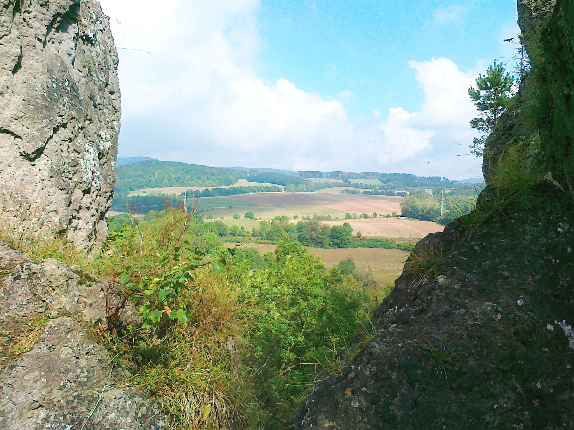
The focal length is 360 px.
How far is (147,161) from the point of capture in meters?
24.5

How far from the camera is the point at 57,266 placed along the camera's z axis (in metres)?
3.28

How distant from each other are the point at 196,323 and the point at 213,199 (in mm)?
17074

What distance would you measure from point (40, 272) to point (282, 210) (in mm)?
29490

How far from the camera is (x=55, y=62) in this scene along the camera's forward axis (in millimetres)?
4875

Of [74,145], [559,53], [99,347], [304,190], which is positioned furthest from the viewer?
[304,190]

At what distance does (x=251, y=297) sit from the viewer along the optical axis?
5289mm

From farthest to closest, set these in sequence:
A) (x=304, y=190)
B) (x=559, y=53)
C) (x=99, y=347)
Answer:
(x=304, y=190)
(x=99, y=347)
(x=559, y=53)

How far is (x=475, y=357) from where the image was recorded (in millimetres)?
2197

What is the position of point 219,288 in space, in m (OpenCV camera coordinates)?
(-0.86, 0.94, 4.53)

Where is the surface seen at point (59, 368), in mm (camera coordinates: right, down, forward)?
(-1833, 1240, 2883)

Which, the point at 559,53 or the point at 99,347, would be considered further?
the point at 99,347

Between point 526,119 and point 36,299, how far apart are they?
448cm

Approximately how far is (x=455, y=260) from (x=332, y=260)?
9069 mm

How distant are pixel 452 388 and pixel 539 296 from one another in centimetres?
86

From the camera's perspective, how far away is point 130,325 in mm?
3662

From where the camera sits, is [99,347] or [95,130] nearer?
[99,347]

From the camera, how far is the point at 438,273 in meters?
2.70

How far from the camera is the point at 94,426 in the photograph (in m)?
2.82

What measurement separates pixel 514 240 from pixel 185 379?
10.3ft

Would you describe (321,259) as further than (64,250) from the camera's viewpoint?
Yes

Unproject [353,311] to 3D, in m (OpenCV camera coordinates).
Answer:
(1.17, 1.71, 6.32)

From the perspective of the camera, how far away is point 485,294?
242 cm
